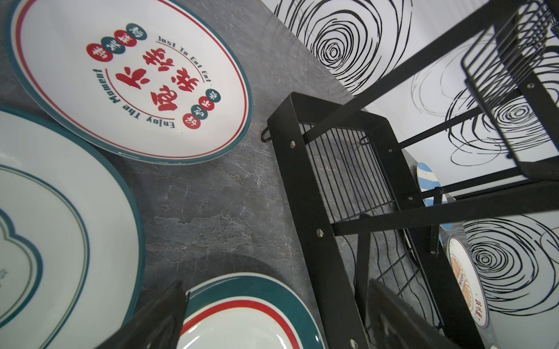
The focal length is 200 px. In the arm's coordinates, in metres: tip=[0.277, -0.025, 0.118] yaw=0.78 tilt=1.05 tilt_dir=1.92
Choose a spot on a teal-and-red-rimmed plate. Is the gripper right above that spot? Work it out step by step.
Teal-and-red-rimmed plate: pixel (245, 310)
Going straight down, the gripper lands at: (209, 280)
Gap right in the picture ≈ 0.038 m
Gap up in the picture ≈ -0.024 m
Picture right, in the arm's axes = (cos(yaw), sin(yaw)) = (cos(0.78), sin(0.78)) = (0.711, 0.703)
Picture up, in the arm's axes = (-sin(yaw), cos(yaw)) = (-0.703, 0.711)
Move = gap right * picture right + gap up * picture up = 0.038 * (0.711, 0.703) + (-0.024) * (-0.703, 0.711) = (0.044, 0.010) m
New position = tip + move = (0.277, -0.025) + (0.044, 0.010) = (0.321, -0.015) m
Distance to move = sqrt(0.044^2 + 0.010^2) = 0.045 m
Lined up (within 0.02 m)? 0.045 >= 0.02, so no
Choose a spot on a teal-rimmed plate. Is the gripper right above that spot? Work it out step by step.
Teal-rimmed plate: pixel (72, 234)
Going straight down, the gripper lands at: (209, 280)
Gap right in the picture ≈ -0.098 m
Gap up in the picture ≈ 0.030 m
Picture right, in the arm's axes = (cos(yaw), sin(yaw)) = (cos(0.78), sin(0.78)) = (0.711, 0.703)
Picture up, in the arm's axes = (-sin(yaw), cos(yaw)) = (-0.703, 0.711)
Move = gap right * picture right + gap up * picture up = -0.098 * (0.711, 0.703) + 0.030 * (-0.703, 0.711) = (-0.091, -0.048) m
New position = tip + move = (0.277, -0.025) + (-0.091, -0.048) = (0.186, -0.073) m
Distance to move = sqrt((-0.091)^2 + (-0.048)^2) = 0.103 m
Lined up (within 0.02 m)? 0.103 >= 0.02, so no
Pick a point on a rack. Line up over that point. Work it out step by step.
Rack: pixel (354, 194)
Going straight down, the gripper lands at: (209, 280)
Gap right in the picture ≈ 0.252 m
Gap up in the picture ≈ 0.129 m
Picture right, in the arm's axes = (cos(yaw), sin(yaw)) = (cos(0.78), sin(0.78)) = (0.711, 0.703)
Picture up, in the arm's axes = (-sin(yaw), cos(yaw)) = (-0.703, 0.711)
Move = gap right * picture right + gap up * picture up = 0.252 * (0.711, 0.703) + 0.129 * (-0.703, 0.711) = (0.088, 0.269) m
New position = tip + move = (0.277, -0.025) + (0.088, 0.269) = (0.365, 0.244) m
Distance to move = sqrt(0.088^2 + 0.269^2) = 0.283 m
Already lined up (within 0.02 m)? 0.283 >= 0.02, so no
